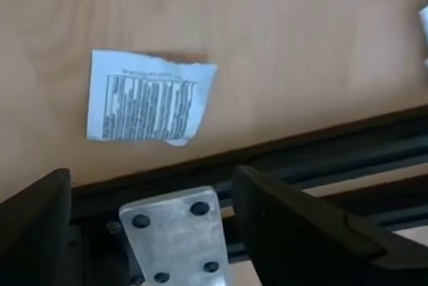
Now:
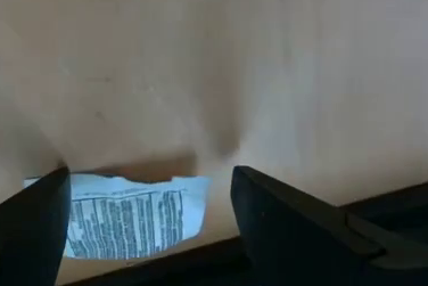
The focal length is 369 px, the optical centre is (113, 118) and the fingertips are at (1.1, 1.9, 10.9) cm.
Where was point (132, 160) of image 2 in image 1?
[167, 48]
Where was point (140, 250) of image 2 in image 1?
[155, 130]
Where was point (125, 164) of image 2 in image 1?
[163, 50]
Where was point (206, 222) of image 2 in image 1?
[203, 125]
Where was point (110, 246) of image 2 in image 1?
[134, 125]
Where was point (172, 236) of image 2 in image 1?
[179, 124]
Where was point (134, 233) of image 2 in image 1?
[155, 112]
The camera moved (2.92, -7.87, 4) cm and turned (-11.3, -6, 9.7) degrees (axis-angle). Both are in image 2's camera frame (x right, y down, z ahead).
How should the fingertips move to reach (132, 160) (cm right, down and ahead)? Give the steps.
In image 1: (167, 48)
Lens distortion: small
With the camera's turn undone = (167, 48) rotated by (11.3, 6, -9.7) degrees = (192, -46)
Shift in y = -46 - 160 = -206 px
Pixels from centre = -46 - 118 = -164 px
Depth = (focal length * move down - pixels from centre * move ahead) / shift = (369 * (-7.87) - (-164) * 4) / (-206) = (-2904.03 - (-656)) / (-206) = -2248.03 / (-206) = 10.9 cm
Right of the camera = (x - centre x) * depth / focal length = (132 - 113) * 10.9 / 369 = 0.6 cm
Down from the camera = (y - centre y) * depth / focal length = (160 - 118) * 10.9 / 369 = 1.2 cm
Offset = (right, down, depth) - fingertips = (0.6, 1.2, 10.9) - (1.1, 1.9, 10.9) = (-0.5, -0.7, 0.0) cm
Would closing now pinch that exact spot? yes
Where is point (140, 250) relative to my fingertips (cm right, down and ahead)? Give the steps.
In image 1: (155, 130)
Lens distortion: small
With the camera's turn undone = (155, 130) rotated by (11.3, 6, -9.7) degrees = (191, 46)
Shift in y = 46 - 250 = -204 px
Pixels from centre = 46 - 118 = -72 px
Depth = (focal length * move down - pixels from centre * move ahead) / shift = (369 * (-7.87) - (-72) * 4) / (-204) = (-2904.03 - (-288)) / (-204) = -2616.03 / (-204) = 12.8 cm
Right of the camera = (x - centre x) * depth / focal length = (140 - 113) * 12.8 / 369 = 0.9 cm
Down from the camera = (y - centre y) * depth / focal length = (250 - 118) * 12.8 / 369 = 4.6 cm
Offset = (right, down, depth) - fingertips = (0.9, 4.6, 12.8) - (1.1, 1.9, 10.9) = (-0.2, 2.7, 1.9) cm
Would closing now pinch that exact spot? no
